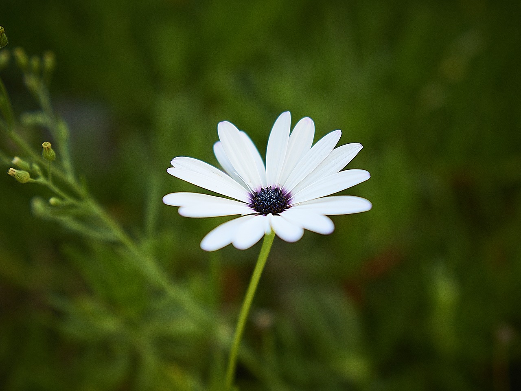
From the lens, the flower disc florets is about 19.2 centimeters away.
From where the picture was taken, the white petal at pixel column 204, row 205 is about 16.5 centimeters away.
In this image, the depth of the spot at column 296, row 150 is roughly 18.8 centimeters.
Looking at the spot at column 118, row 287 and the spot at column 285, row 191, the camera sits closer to the spot at column 285, row 191.
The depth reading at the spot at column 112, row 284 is 23.6 centimeters.
